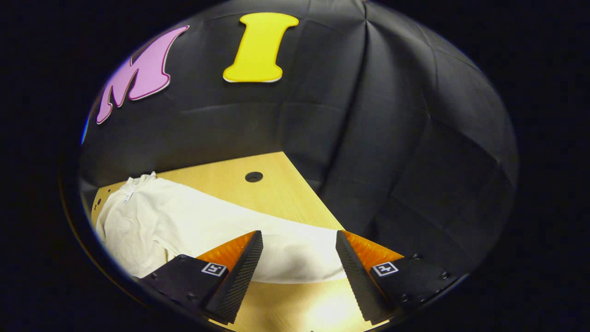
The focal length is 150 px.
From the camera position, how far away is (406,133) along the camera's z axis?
386 mm

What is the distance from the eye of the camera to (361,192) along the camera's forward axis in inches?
21.73

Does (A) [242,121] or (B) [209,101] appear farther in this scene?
(A) [242,121]

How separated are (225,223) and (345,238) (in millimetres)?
254

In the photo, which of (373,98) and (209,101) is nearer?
(209,101)

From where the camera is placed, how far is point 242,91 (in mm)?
344

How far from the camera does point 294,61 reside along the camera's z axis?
0.325 meters

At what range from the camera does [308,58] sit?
0.333m

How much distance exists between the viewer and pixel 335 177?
0.595 m

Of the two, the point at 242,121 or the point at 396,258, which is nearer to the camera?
the point at 396,258

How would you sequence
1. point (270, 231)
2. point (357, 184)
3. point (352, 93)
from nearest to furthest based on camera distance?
point (270, 231)
point (352, 93)
point (357, 184)

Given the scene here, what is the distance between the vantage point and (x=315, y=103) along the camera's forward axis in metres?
0.467

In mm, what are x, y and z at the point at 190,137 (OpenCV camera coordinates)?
(-330, -115, 368)

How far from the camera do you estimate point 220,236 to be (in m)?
0.240

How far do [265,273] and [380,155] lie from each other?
0.515 metres

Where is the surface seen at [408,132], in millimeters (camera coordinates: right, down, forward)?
(383, -146, 380)

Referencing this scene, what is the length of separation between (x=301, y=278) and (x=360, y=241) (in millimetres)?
158

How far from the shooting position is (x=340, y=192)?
1.986 ft

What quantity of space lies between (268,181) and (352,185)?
0.343 metres

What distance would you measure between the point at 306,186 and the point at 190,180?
0.364m

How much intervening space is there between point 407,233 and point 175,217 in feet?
2.464

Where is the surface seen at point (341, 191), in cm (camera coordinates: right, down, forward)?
(19.4, 10.2, 59.9)

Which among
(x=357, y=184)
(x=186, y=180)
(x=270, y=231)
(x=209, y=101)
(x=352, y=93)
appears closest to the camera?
(x=270, y=231)
